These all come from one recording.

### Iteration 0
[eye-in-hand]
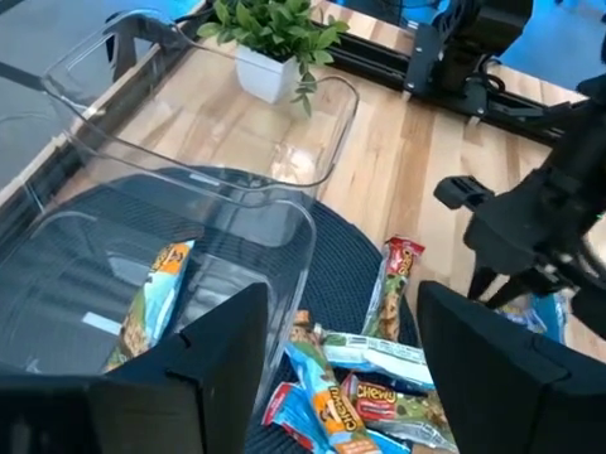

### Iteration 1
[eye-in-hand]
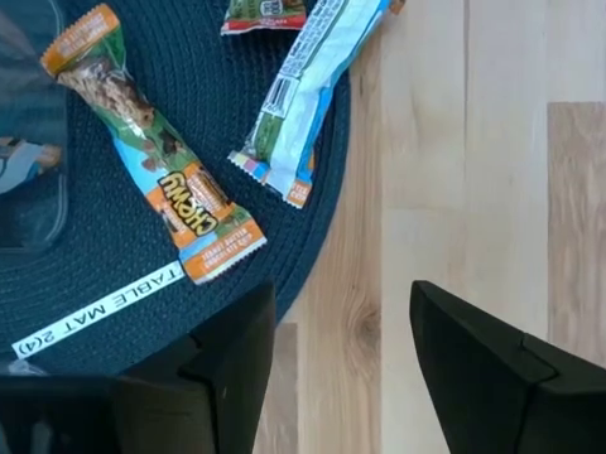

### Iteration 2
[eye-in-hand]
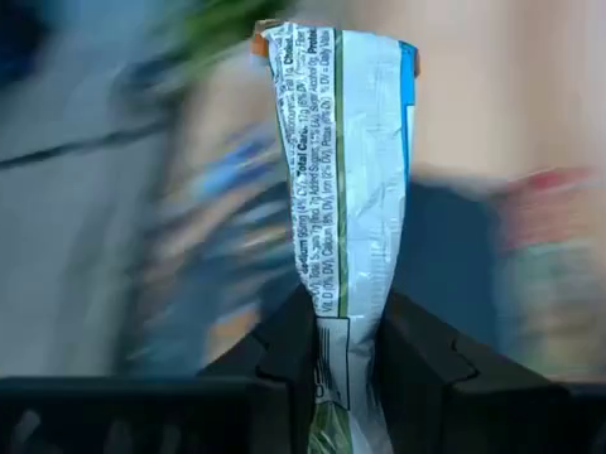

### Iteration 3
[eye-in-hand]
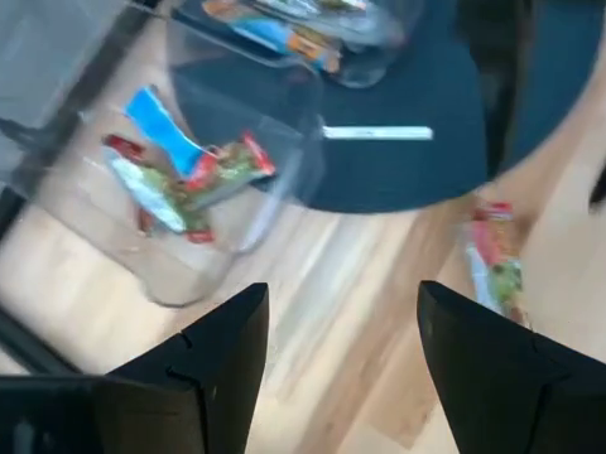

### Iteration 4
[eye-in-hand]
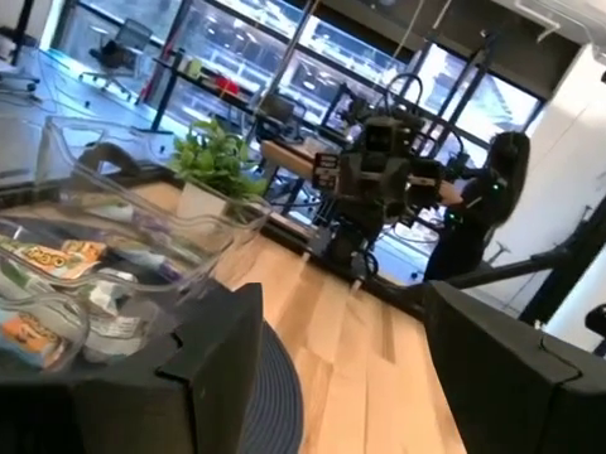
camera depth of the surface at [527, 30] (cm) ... 424.8
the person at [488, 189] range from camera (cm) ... 204.6
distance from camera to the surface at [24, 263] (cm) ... 30.6
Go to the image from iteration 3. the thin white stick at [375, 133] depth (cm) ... 34.2
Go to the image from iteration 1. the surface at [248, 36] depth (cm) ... 21.3
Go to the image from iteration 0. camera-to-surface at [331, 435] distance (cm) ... 28.1
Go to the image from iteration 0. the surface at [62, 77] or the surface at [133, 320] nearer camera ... surface at [133, 320]
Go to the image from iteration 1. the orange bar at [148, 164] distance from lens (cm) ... 18.9
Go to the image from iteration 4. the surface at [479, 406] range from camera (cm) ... 7.8
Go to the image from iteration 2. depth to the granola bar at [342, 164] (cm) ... 8.9
